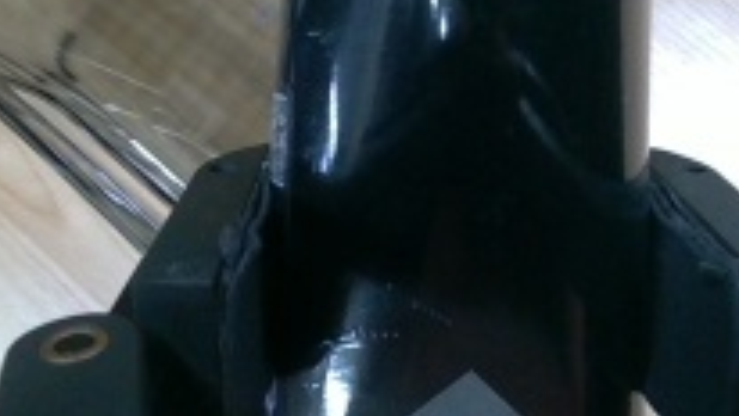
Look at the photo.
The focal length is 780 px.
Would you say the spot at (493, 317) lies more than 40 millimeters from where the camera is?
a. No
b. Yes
b. Yes
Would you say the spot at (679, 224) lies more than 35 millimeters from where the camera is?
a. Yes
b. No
a. Yes
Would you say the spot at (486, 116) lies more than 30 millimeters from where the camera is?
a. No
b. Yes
b. Yes
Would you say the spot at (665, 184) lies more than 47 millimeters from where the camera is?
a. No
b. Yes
b. Yes
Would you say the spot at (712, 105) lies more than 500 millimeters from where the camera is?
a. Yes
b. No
b. No
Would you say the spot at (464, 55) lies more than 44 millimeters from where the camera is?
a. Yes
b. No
a. Yes
